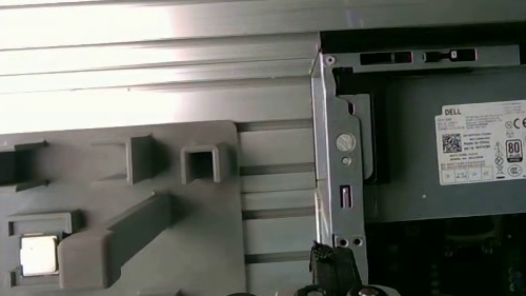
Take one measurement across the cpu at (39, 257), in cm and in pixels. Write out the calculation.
Physical size ≈ 3.5 cm
Edges: (39, 234), (39, 275)
Size in the image = 275 - 234 = 41 px
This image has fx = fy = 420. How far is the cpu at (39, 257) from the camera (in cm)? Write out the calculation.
Distance from the camera = focal length × physical size / size in the image = 420 × 3.5 / 41 = 35.9 cm
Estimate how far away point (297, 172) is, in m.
0.380
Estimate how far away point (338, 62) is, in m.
0.214
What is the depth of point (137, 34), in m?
0.381
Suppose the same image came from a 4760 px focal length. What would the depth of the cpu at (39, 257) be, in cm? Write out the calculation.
Distance from the camera = focal length × physical size / size in the image = 4760 × 3.5 / 41 = 406.3 cm
